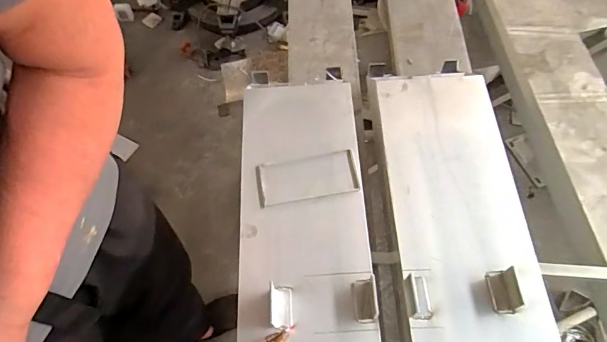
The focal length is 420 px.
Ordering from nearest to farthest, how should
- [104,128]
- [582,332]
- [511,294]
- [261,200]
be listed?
[104,128]
[511,294]
[261,200]
[582,332]

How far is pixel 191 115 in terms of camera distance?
1.547 m

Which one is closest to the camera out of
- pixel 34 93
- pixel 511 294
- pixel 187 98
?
pixel 34 93

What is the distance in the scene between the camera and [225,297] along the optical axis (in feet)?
3.939

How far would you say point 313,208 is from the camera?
50.0cm

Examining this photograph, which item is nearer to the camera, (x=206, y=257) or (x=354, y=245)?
(x=354, y=245)

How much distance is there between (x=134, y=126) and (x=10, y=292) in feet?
4.411

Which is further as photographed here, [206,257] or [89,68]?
[206,257]

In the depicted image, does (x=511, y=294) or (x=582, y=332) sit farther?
(x=582, y=332)

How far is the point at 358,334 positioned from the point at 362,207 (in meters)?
0.144

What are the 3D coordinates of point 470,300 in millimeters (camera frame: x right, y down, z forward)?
(183, 142, 450)

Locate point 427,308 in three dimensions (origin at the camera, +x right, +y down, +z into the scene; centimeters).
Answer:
(13.3, 14.7, 44.2)

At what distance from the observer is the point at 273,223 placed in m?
0.497

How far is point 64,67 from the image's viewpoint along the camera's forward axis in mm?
290

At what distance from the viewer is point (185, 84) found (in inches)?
63.88

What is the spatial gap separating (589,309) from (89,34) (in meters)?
1.293

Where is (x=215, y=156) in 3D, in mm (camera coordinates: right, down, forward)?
(-303, -48, 1436)

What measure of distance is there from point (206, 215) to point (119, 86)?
3.364 ft

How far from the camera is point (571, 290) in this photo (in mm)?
1143

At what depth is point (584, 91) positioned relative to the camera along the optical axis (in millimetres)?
665

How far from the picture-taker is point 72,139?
30.9 centimetres

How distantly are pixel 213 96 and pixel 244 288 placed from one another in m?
1.202

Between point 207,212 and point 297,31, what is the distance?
73.9cm
